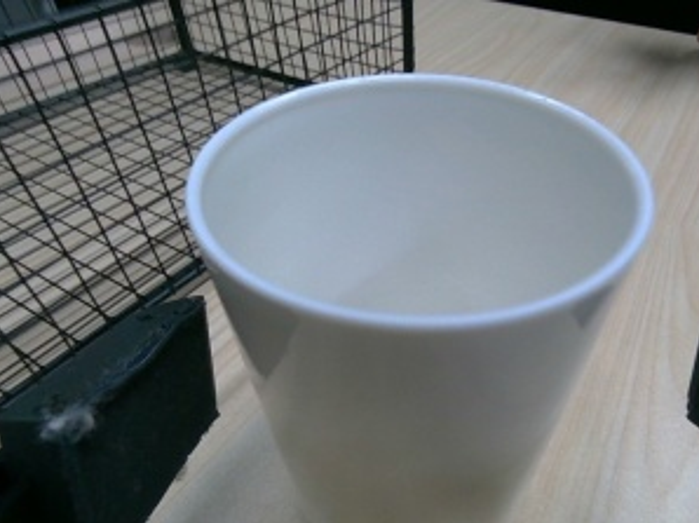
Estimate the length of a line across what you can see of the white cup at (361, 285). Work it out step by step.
Actual size ~ 6.3 cm
Endpoints: (189, 202), (569, 386)
Size in pixels = sqrt((569 - 189)**2 + (386 - 202)**2) = 422 px
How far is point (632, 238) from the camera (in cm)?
6.8
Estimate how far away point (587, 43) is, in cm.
42.6
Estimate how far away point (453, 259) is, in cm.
12.8
